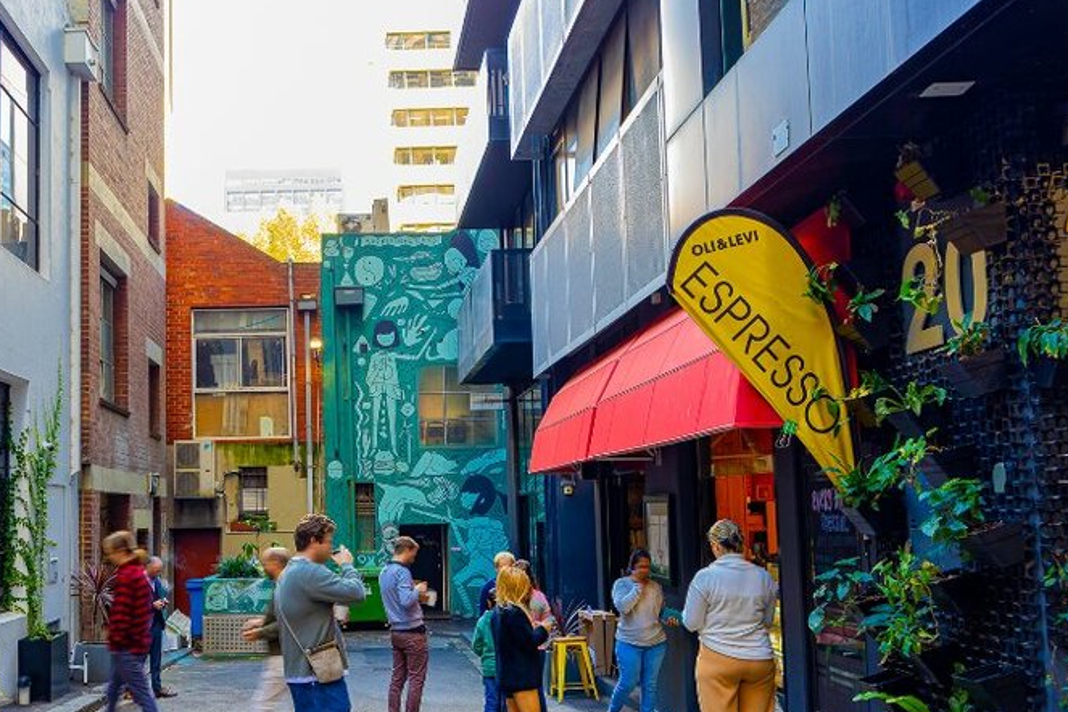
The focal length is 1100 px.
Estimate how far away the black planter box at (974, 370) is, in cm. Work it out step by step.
Edges: (941, 375), (1005, 358)
Real span ≈ 30.1 cm
Span in the image = √((1005 - 941)² + (375 - 358)²) = 66 px
Distance from the camera = focal length · real span / span in the image = 1100 · 30.1 / 66 = 501.7 cm
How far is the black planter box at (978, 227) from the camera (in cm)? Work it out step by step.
Edges: (940, 228), (1008, 228)
Real span ≈ 30.5 cm
Span in the image = 1008 - 940 = 68 px
Distance from the camera = focal length · real span / span in the image = 1100 · 30.5 / 68 = 493.4 cm
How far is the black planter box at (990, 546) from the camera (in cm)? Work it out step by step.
Edges: (961, 546), (1028, 546)
Real span ≈ 29.8 cm
Span in the image = 1028 - 961 = 67 px
Distance from the camera = focal length · real span / span in the image = 1100 · 29.8 / 67 = 489.3 cm
